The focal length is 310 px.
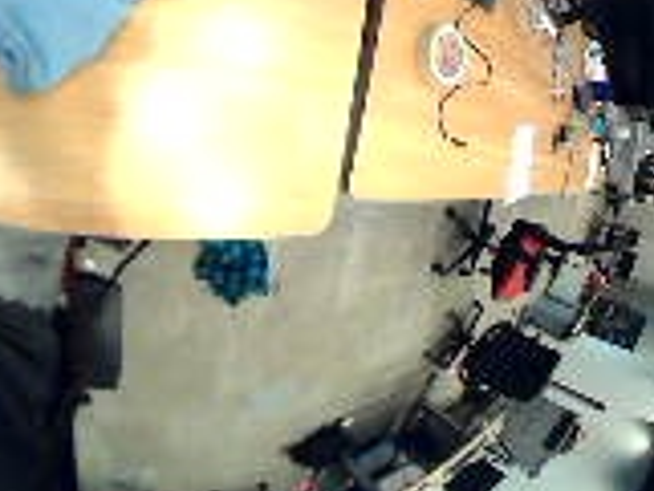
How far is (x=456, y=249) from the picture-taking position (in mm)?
2480

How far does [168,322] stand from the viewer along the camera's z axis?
125.2 cm

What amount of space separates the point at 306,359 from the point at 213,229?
1.667m

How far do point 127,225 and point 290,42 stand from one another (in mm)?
269

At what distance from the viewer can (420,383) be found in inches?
124.15

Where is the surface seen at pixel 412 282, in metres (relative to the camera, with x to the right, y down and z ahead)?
(0.579, 0.269, 2.227)

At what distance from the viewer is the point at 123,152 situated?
0.256 meters

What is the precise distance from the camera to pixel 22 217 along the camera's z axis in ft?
0.734

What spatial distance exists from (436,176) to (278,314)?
1174mm

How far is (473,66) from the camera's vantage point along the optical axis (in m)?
0.556

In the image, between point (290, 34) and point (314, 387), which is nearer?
point (290, 34)

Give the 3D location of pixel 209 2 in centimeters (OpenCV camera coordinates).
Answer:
(-11.7, -23.2, 22.9)

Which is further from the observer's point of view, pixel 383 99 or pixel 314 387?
pixel 314 387

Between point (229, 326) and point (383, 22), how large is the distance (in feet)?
4.523

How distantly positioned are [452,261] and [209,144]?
8.165 feet

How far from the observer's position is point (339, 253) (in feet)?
5.420

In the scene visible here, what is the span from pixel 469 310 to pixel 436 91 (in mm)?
3045

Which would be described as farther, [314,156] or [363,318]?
[363,318]

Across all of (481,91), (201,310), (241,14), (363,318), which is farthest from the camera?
(363,318)

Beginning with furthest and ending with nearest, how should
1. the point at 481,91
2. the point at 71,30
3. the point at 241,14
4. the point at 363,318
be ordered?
1. the point at 363,318
2. the point at 481,91
3. the point at 241,14
4. the point at 71,30

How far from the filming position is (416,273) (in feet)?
7.280

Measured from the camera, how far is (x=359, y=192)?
509mm

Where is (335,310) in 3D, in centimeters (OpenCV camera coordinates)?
(4.7, 36.5, 182.8)
